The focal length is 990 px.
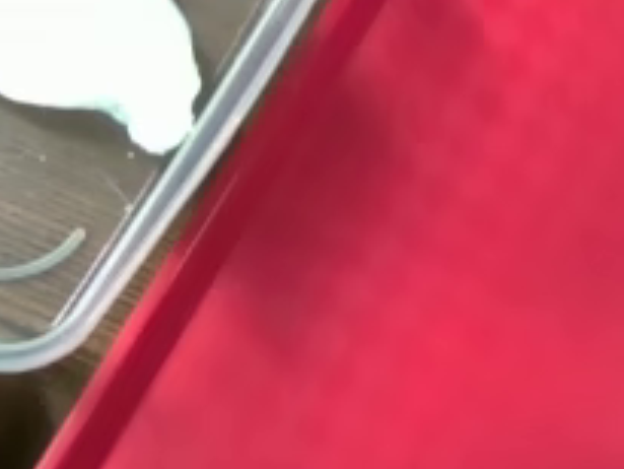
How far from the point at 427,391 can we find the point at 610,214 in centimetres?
9.2

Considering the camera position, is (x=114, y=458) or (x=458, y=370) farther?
(x=458, y=370)

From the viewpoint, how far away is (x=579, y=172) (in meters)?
0.340

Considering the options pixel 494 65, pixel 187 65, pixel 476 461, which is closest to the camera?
pixel 187 65

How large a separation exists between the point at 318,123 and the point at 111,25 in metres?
0.075

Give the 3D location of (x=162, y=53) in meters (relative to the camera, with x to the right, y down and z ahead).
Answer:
(-0.038, -0.048, 0.280)

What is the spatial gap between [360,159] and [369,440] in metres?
0.090

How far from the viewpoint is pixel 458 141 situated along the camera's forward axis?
33.4 centimetres

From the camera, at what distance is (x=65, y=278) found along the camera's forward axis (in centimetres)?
30.6

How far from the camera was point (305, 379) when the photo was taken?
31.1cm

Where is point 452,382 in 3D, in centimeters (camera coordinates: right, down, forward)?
(4.6, 4.8, 31.9)

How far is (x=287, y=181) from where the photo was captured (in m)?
0.321

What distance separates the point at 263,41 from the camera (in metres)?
0.238

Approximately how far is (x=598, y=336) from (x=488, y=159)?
0.236 ft

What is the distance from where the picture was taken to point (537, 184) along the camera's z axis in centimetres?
33.6

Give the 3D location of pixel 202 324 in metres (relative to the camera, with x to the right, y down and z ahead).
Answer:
(-0.032, 0.028, 0.308)

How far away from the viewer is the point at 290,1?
0.239 m

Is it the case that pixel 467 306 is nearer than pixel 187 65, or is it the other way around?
pixel 187 65

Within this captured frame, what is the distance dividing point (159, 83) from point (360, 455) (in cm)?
12.6

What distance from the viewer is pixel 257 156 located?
313mm

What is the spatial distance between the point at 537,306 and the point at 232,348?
10.2 cm

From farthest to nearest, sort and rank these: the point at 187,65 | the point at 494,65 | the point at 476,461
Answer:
the point at 494,65 > the point at 476,461 > the point at 187,65
